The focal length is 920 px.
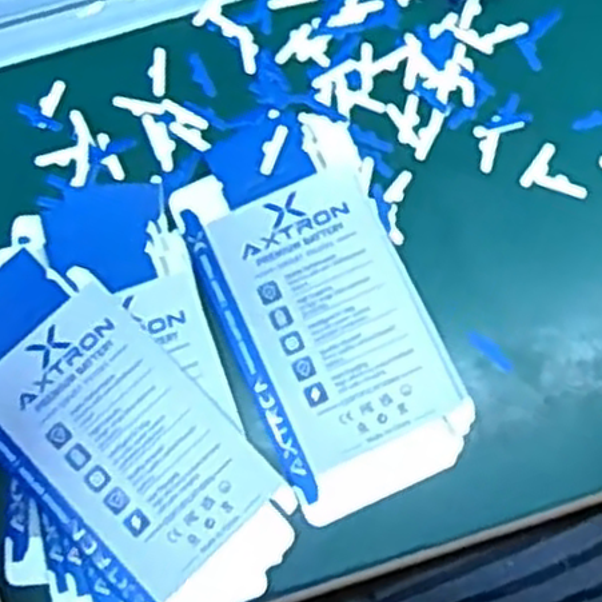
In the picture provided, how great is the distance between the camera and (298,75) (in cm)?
47.6

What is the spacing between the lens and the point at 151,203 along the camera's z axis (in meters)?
0.461

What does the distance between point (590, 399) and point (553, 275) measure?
0.064 m

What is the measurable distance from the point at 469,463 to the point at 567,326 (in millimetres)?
84

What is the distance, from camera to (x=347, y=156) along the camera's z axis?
0.464m

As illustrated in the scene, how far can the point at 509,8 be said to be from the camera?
482 mm

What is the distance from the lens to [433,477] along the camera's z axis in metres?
0.432

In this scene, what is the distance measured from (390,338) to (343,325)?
2.3cm

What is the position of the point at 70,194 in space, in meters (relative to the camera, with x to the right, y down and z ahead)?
(-0.116, -0.054, 0.465)

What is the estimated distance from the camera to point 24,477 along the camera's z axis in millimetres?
430

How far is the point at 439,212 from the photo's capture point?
18.16 inches

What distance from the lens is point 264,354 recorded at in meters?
0.439

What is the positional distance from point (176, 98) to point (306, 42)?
0.241 ft

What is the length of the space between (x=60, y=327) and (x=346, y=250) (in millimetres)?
141

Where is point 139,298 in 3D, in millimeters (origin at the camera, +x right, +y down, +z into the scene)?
(-77, -1, 443)

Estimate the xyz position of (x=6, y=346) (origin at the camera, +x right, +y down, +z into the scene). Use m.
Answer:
(-0.140, 0.021, 0.439)

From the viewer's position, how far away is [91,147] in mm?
468

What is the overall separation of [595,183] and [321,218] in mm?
141

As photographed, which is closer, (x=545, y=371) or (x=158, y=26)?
(x=545, y=371)
